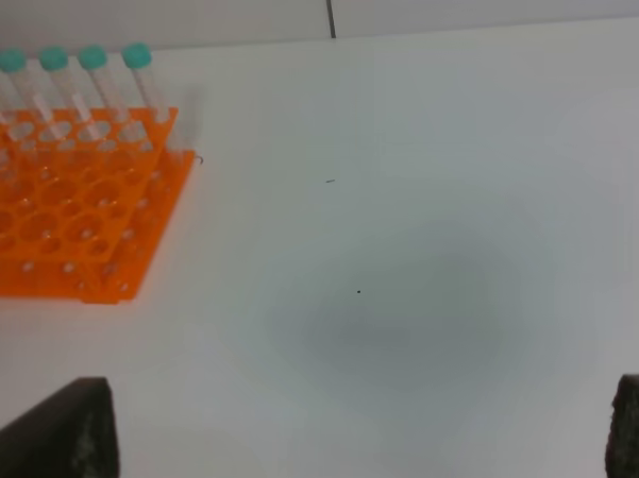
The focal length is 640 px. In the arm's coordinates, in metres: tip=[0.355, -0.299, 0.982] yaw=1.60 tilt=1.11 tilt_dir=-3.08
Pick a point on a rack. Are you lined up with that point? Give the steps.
Rack: at (86, 212)
Going straight down, the gripper lands: below the image
Error right in the image: about -0.205 m
Error up in the image: about 0.283 m
Image right, in the arm's axes = (cos(yaw), sin(yaw)) = (cos(1.60), sin(1.60)) = (-0.029, 1.000)
Image up, in the arm's axes = (-sin(yaw), cos(yaw)) = (-1.000, -0.029)
Move = error right * image right + error up * image up = -0.205 * (-0.029, 1.000) + 0.283 * (-1.000, -0.029) = (-0.277, -0.213) m
Goal = tip + move = (0.355, -0.299) + (-0.277, -0.213) = (0.078, -0.512) m
Length of the move = sqrt((-0.277)^2 + (-0.213)^2) = 0.349 m
Lined up (within 0.02 m)? 0.349 >= 0.02, so no
